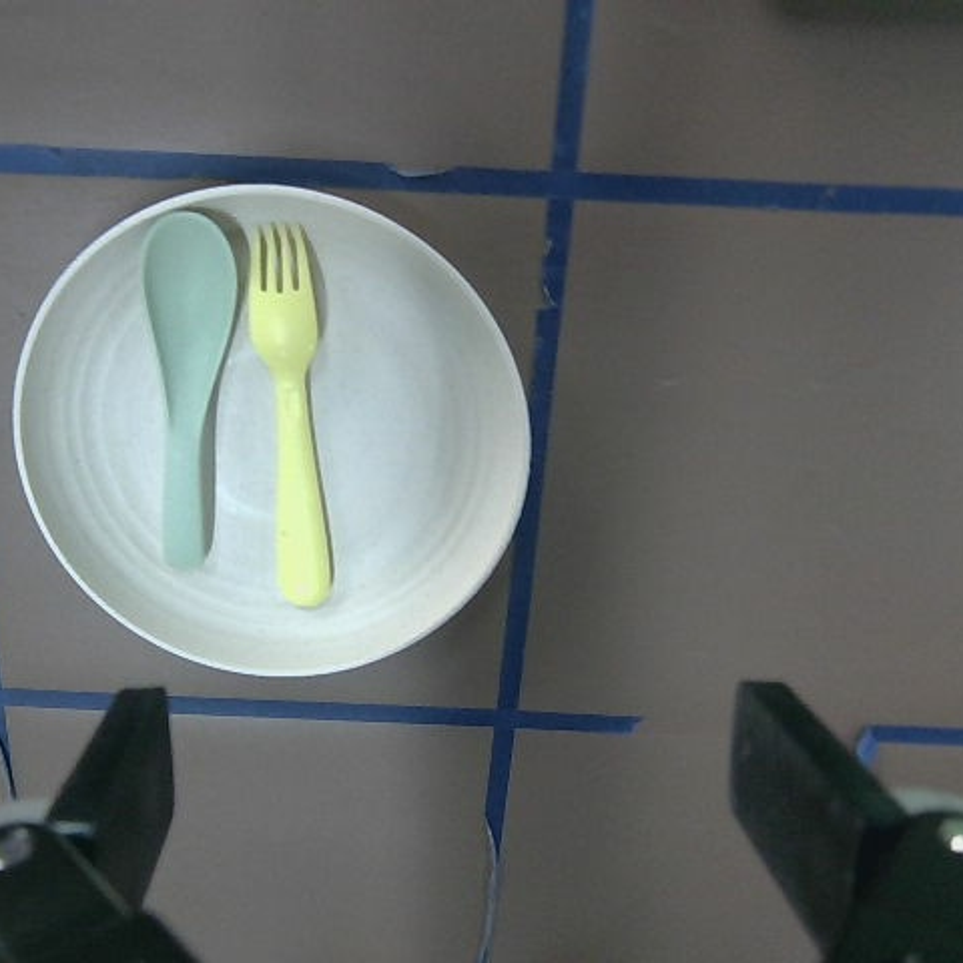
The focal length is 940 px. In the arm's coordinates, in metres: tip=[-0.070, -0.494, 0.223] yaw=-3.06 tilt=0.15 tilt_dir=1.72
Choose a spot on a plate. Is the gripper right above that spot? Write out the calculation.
Plate: at (416, 382)
Spot straight below the gripper: (416, 374)
Offset right in the picture ≈ 0.001 m
Offset up in the picture ≈ -0.003 m
Picture right, in the arm's axes = (cos(yaw), sin(yaw)) = (cos(-3.06), sin(-3.06)) = (-0.997, -0.082)
Picture up, in the arm's axes = (-sin(yaw), cos(yaw)) = (0.082, -0.997)
Move = offset right × picture right + offset up × picture up = 0.001 × (-0.997, -0.082) + (-0.003) × (0.082, -0.997) = (-0.001, 0.003) m
Goal = tip + move = (-0.070, -0.494) + (-0.001, 0.003) = (-0.071, -0.491) m
Distance to move = √((-0.001)² + 0.003²) = 0.003 m
Lined up (within 0.02 m)? 0.003 < 0.02, so yes
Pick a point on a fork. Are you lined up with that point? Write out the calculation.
Fork: at (281, 319)
Spot straight below the gripper: (416, 374)
Offset right in the picture ≈ -0.050 m
Offset up in the picture ≈ 0.026 m
Picture right, in the arm's axes = (cos(yaw), sin(yaw)) = (cos(-3.06), sin(-3.06)) = (-0.997, -0.082)
Picture up, in the arm's axes = (-sin(yaw), cos(yaw)) = (0.082, -0.997)
Move = offset right × picture right + offset up × picture up = -0.050 × (-0.997, -0.082) + 0.026 × (0.082, -0.997) = (0.052, -0.022) m
Goal = tip + move = (-0.070, -0.494) + (0.052, -0.022) = (-0.018, -0.516) m
Distance to move = √(0.052² + (-0.022)²) = 0.056 m
Lined up (within 0.02 m)? 0.056 ≥ 0.02, so no
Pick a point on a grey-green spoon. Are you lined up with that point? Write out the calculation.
Grey-green spoon: at (189, 261)
Spot straight below the gripper: (416, 374)
Offset right in the picture ≈ -0.082 m
Offset up in the picture ≈ 0.048 m
Picture right, in the arm's axes = (cos(yaw), sin(yaw)) = (cos(-3.06), sin(-3.06)) = (-0.997, -0.082)
Picture up, in the arm's axes = (-sin(yaw), cos(yaw)) = (0.082, -0.997)
Move = offset right × picture right + offset up × picture up = -0.082 × (-0.997, -0.082) + 0.048 × (0.082, -0.997) = (0.086, -0.041) m
Goal = tip + move = (-0.070, -0.494) + (0.086, -0.041) = (0.016, -0.535) m
Distance to move = √(0.086² + (-0.041)²) = 0.095 m
Lined up (within 0.02 m)? 0.095 ≥ 0.02, so no
